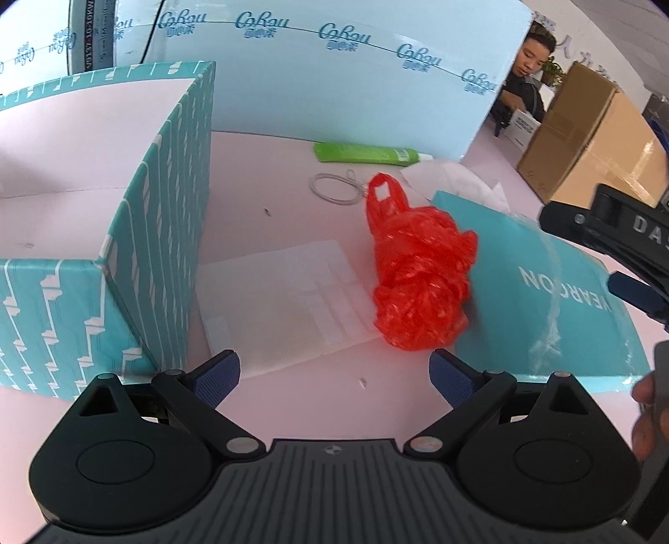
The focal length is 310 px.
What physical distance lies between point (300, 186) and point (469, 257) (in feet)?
0.579

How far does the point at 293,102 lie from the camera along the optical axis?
307 mm

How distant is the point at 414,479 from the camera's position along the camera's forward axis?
49 mm

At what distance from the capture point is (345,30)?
244 mm

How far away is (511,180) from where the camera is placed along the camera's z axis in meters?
0.479

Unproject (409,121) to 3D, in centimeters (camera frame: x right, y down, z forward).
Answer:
(9.3, -19.4, 33.9)

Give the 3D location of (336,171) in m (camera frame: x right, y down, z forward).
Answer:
(0.004, -0.117, 0.321)

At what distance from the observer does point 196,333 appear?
17.2 cm

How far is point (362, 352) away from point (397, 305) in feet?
0.138

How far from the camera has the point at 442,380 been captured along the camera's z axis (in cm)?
11.9

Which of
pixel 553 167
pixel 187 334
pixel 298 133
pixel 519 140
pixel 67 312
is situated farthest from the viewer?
pixel 519 140

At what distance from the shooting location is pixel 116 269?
0.067 meters

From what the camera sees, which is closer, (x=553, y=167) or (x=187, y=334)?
(x=187, y=334)

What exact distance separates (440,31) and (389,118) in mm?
128

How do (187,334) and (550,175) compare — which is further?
(550,175)

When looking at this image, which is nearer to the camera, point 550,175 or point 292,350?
point 292,350

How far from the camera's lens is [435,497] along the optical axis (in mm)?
44

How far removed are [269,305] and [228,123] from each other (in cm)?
24.5

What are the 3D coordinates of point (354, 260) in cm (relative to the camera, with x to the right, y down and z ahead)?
(1.7, -1.6, 24.4)

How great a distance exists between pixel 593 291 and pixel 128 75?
505 mm

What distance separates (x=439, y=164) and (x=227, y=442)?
0.355m

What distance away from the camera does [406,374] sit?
0.628 feet

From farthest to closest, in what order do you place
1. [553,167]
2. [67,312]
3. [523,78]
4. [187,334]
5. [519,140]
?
[523,78], [519,140], [553,167], [187,334], [67,312]
